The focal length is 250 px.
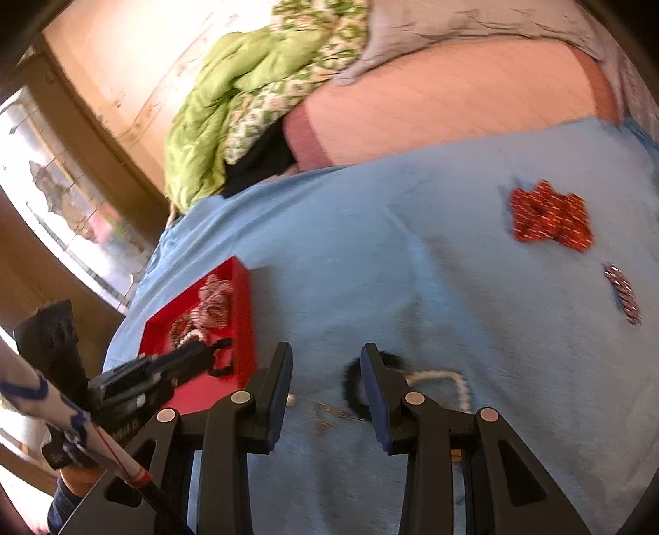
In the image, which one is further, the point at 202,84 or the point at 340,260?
the point at 202,84

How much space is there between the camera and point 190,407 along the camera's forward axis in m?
0.25

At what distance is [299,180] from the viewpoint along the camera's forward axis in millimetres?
507

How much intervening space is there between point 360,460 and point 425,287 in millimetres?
154

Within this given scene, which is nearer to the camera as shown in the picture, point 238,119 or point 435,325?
point 435,325

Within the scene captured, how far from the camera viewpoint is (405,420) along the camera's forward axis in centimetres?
7.0

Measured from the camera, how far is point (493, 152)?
0.28m

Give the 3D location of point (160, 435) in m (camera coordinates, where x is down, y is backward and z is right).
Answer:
(0.047, -0.055, -0.051)

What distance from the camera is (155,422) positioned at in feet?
0.20

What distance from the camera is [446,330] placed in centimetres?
18.0

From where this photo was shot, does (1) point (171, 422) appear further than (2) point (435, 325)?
No

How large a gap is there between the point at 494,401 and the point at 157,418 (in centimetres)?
18.4

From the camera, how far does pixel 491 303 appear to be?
0.561 feet

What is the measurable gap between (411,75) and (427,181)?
0.773 feet

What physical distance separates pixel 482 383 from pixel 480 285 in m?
0.08

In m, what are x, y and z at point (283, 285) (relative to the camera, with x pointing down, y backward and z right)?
(0.002, -0.316, -0.052)

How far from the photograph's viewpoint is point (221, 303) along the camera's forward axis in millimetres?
311
